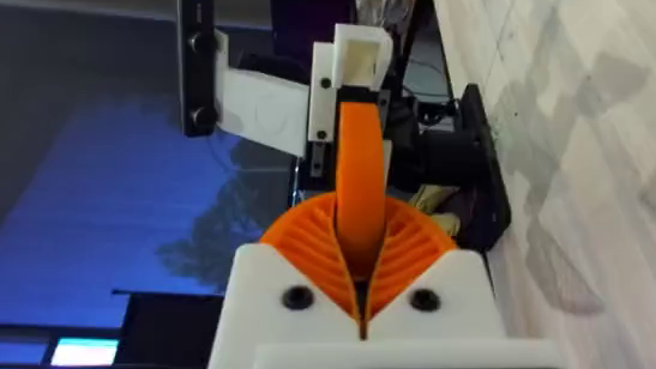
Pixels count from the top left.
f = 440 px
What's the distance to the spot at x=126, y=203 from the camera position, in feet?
8

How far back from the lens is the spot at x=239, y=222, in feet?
8

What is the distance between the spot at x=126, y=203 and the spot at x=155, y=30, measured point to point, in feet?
4

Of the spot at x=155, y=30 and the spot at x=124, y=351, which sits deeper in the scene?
spot at x=155, y=30

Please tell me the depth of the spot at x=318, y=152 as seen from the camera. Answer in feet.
1

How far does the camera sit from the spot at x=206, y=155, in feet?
8

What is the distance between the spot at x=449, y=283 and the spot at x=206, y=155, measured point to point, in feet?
8

